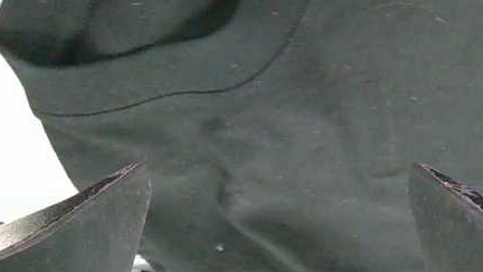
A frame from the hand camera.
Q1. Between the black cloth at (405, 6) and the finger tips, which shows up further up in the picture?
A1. the black cloth at (405, 6)

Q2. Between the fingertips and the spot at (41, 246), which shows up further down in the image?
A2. the spot at (41, 246)

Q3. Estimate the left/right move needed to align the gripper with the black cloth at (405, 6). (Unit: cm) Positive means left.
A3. -5

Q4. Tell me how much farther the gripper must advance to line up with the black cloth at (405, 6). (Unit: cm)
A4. 7

